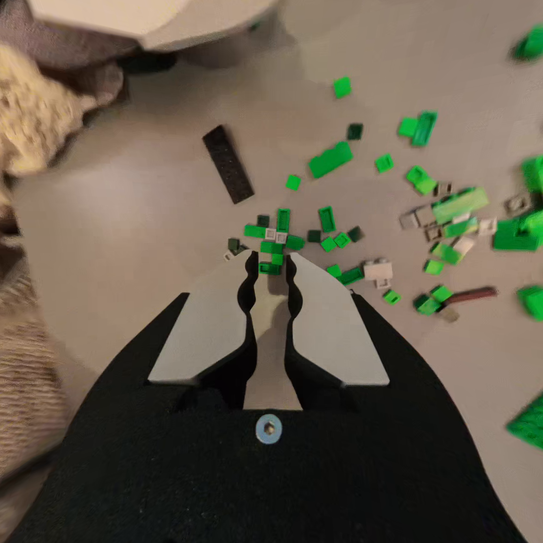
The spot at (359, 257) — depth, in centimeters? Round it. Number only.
15
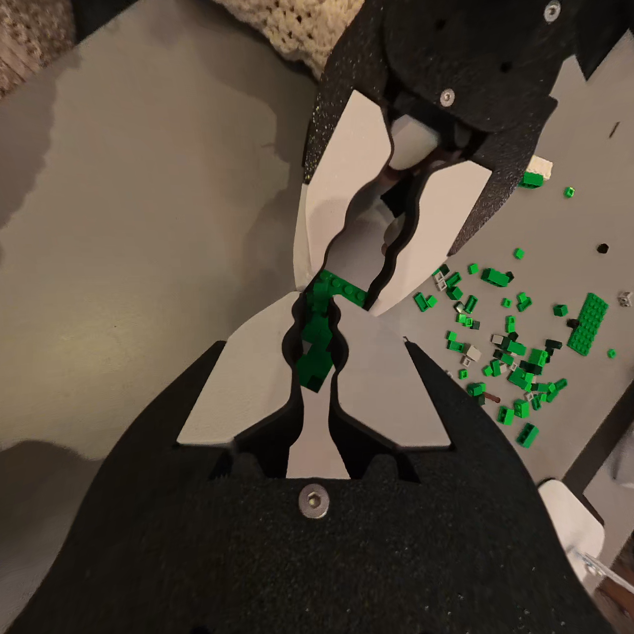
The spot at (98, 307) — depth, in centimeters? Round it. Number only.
17
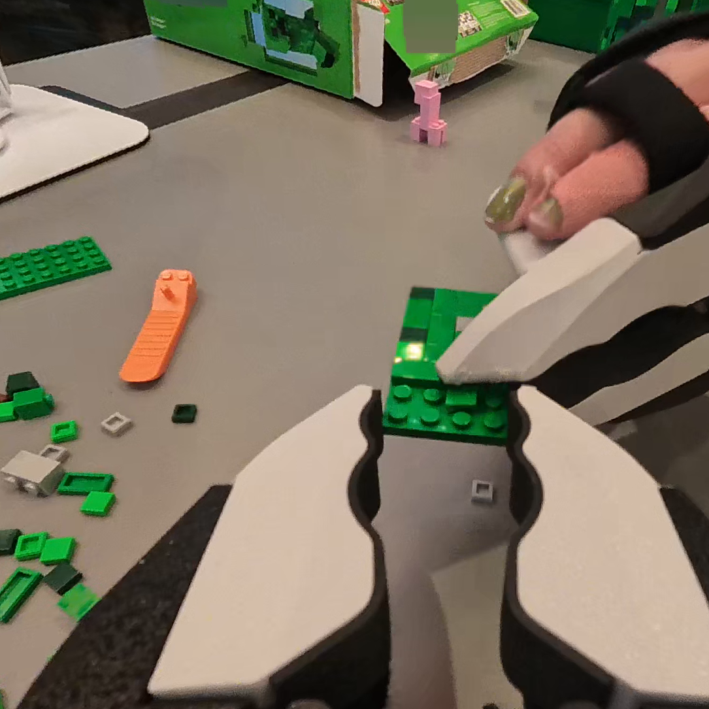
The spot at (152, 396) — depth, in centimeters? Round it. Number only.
24
